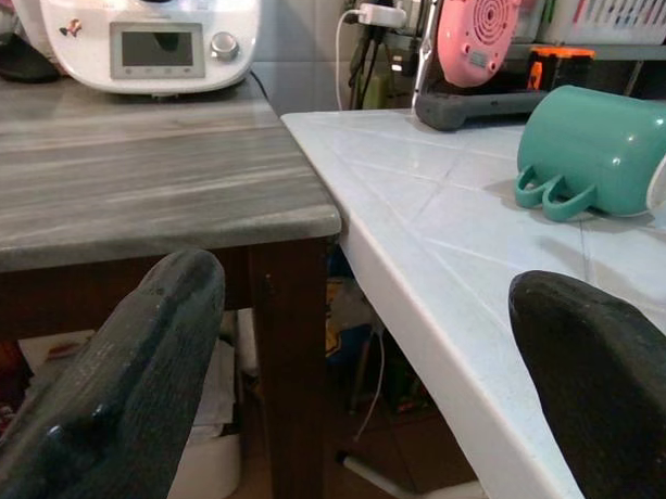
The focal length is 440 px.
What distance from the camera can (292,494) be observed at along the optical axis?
0.504 m

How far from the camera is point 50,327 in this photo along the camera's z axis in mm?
315

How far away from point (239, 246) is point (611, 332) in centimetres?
26.7

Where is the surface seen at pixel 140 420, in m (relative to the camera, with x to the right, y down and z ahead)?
(-0.027, 0.024, 0.061)

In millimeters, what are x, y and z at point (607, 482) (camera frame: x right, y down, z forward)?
(43, 36, 67)

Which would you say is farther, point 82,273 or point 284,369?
point 284,369

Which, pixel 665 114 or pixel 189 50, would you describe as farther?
pixel 189 50

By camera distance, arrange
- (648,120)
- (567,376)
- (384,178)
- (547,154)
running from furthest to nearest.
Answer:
(384,178), (547,154), (648,120), (567,376)

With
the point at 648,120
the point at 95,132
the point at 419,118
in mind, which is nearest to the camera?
the point at 648,120

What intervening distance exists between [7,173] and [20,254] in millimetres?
148

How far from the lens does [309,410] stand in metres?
0.434

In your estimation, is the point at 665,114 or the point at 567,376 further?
the point at 665,114

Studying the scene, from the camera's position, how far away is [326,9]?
2.898 feet

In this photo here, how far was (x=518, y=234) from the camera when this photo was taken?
29.3 cm

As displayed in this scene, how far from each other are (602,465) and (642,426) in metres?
0.013

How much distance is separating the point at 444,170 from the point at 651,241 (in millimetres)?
174

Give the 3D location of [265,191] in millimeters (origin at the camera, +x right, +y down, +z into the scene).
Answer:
(-53, -46, 348)

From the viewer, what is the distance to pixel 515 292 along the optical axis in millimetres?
97

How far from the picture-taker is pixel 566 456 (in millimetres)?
78

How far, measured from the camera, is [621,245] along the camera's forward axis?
0.931 ft

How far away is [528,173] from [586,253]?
0.090 meters

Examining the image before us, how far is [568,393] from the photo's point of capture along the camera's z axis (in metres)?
0.077

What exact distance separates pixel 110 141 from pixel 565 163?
0.424m
